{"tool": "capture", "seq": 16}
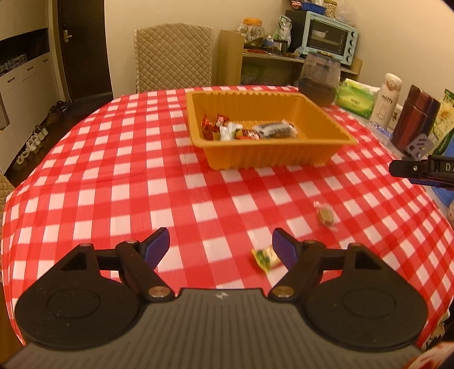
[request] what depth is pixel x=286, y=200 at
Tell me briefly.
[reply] 28.5 centimeters, roughly.
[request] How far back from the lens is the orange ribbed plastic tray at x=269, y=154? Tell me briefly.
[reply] Somewhere near 30.5 centimeters.
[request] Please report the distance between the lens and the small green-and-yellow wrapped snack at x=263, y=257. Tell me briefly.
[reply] The camera is 21.0 centimeters from the small green-and-yellow wrapped snack at x=263, y=257.
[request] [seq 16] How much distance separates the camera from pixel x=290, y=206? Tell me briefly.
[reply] Depth: 27.7 centimeters.
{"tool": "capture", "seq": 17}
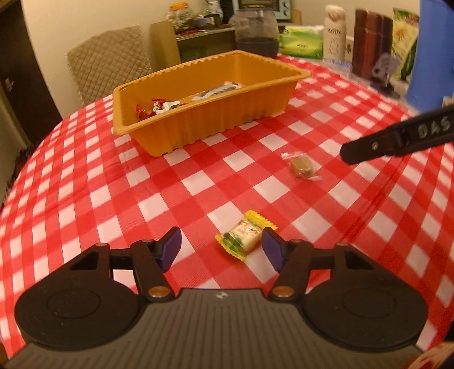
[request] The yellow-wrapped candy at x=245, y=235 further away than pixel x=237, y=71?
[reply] no
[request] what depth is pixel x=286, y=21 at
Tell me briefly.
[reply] About 109.3 centimeters from the camera.
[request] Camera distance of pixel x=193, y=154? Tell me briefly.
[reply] Its depth is about 25.8 centimeters.
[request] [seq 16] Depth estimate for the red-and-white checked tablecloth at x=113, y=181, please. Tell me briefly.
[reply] About 28.9 centimeters.
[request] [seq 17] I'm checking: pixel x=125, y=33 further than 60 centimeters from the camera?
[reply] yes
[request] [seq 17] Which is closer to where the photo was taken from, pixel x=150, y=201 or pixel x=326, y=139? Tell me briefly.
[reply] It looks like pixel x=150, y=201 is nearer.
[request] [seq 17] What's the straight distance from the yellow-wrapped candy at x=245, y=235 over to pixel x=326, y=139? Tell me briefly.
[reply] That's roughly 17.8 centimeters.
